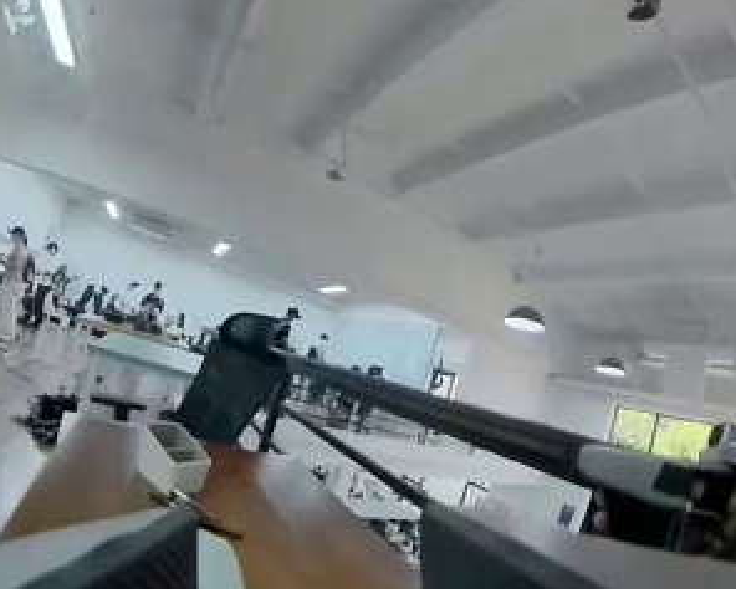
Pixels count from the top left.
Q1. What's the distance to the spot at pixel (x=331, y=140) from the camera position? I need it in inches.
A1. 168.8

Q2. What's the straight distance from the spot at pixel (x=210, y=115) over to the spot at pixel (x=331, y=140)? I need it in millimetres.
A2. 1441

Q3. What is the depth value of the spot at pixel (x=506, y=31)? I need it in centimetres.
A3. 255.0

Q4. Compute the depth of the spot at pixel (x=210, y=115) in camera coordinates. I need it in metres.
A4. 3.790

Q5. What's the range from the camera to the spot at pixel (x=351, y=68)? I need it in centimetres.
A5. 321.5

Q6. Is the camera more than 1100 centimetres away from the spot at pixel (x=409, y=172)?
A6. No.

